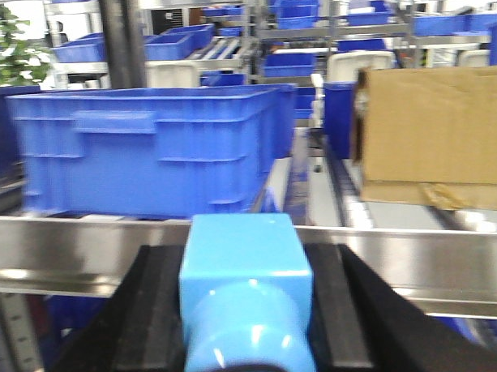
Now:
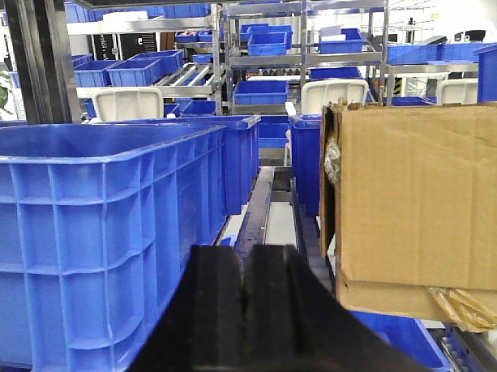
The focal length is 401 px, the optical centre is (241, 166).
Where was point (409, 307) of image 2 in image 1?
[406, 197]
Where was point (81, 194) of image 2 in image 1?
[222, 116]
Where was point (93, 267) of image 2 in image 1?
[226, 158]
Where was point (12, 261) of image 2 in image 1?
[180, 155]
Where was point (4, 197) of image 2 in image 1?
[180, 118]
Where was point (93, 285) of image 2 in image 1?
[225, 169]
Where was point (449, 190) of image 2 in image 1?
[435, 120]
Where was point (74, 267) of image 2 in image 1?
[216, 157]
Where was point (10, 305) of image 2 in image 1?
[177, 181]
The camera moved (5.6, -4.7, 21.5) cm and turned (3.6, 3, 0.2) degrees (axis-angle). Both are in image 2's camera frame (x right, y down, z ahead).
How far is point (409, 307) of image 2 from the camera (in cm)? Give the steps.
In image 1: (406, 197)
Lens distortion: small
With the camera's turn undone = (406, 197) rotated by (-3.6, -3, -0.2) degrees = (383, 221)
Parallax in y = 221 - 307 = -86 px
Pixels from centre = 221 - 166 = 55 px
Depth = (focal length * move down - pixels from centre * move ahead) / parallax = (401 * (-4.7) - 55 * 21.5) / (-86) = (-1884.7 - 1182.5) / (-86) = -3067.2 / (-86) = 35.7 cm
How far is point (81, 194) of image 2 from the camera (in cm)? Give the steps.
In image 1: (222, 116)
Lens distortion: small
With the camera's turn undone = (222, 116) rotated by (-3.6, -3, -0.2) degrees = (201, 141)
Parallax in x = 201 - 81 = 120 px
Pixels from centre = 201 - 241 = -40 px
Depth = (focal length * move right - pixels from centre * move ahead) / parallax = (401 * 5.6 - (-40) * 21.5) / 120 = (2245.6 - (-860)) / 120 = 3105.6 / 120 = 25.9 cm
